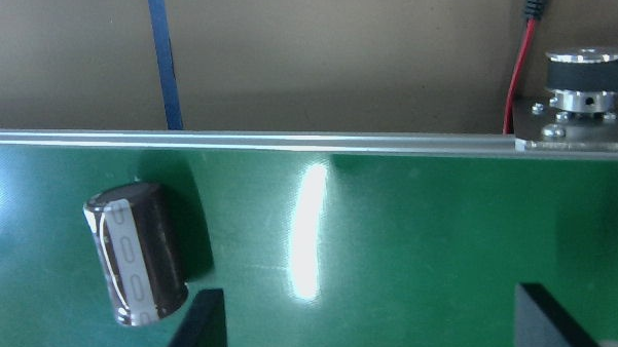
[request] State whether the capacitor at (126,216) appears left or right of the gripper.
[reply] left
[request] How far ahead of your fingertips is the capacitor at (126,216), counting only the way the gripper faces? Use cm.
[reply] 2.8 centimeters
